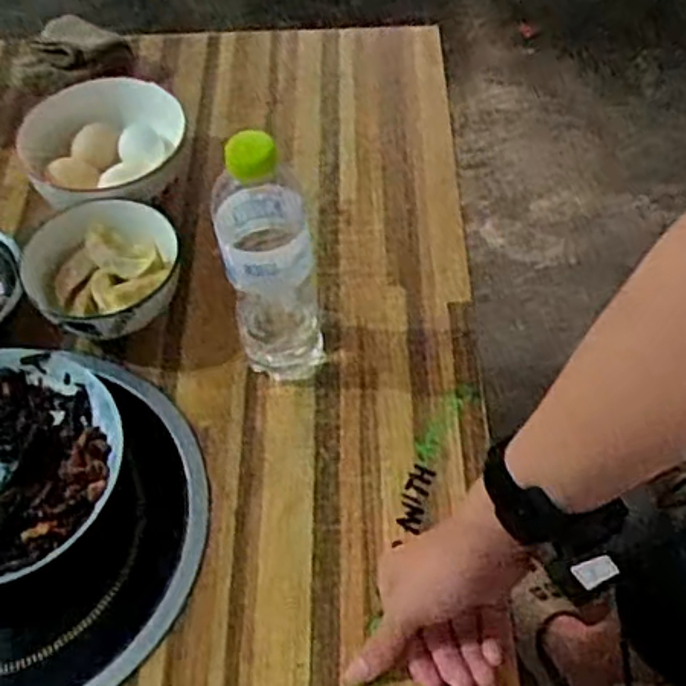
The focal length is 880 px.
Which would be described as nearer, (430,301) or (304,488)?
(304,488)

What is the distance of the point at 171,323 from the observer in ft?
2.456

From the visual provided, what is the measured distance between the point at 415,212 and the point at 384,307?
0.347 feet

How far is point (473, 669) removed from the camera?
0.548 metres

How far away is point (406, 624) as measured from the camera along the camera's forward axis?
546 mm

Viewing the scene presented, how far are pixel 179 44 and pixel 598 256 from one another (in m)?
1.133

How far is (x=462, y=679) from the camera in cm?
54.5

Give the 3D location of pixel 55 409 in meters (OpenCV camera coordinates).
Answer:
(-0.230, 0.053, 0.697)

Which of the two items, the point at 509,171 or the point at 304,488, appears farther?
the point at 509,171

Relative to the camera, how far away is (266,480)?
0.664 metres

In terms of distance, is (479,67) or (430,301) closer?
(430,301)

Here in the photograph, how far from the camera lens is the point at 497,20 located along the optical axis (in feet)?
7.063

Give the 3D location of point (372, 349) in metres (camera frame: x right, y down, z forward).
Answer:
(0.025, 0.006, 0.736)

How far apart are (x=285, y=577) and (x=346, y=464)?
0.102 metres

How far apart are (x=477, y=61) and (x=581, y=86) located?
0.278 meters

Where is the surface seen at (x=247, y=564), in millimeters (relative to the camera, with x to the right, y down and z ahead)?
(-67, 157, 619)

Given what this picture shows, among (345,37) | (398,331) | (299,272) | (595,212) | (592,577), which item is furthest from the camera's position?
(595,212)

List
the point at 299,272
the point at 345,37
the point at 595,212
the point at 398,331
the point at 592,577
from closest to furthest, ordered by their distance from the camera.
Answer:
1. the point at 592,577
2. the point at 299,272
3. the point at 398,331
4. the point at 345,37
5. the point at 595,212

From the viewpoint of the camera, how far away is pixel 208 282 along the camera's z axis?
77.5 cm

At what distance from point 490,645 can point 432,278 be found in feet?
1.119

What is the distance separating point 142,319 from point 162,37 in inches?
16.98

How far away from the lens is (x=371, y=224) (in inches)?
31.72

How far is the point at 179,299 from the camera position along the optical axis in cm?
75.6
